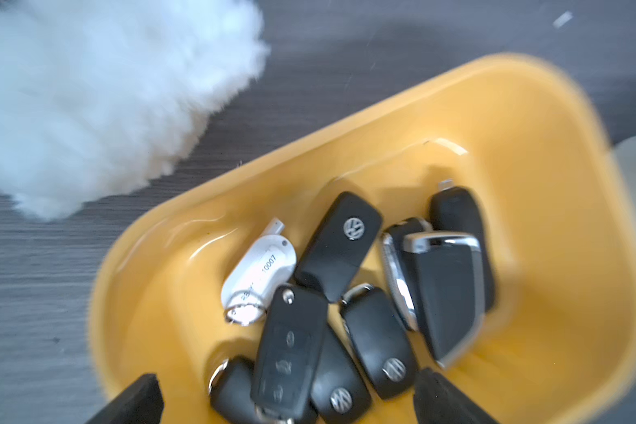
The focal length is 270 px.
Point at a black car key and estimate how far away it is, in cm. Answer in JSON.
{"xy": [347, 231], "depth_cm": 15.7}
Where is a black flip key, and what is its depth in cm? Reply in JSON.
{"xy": [341, 401], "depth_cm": 15.9}
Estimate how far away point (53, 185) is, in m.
0.112
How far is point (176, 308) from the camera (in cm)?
15.9
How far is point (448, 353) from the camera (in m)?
0.151
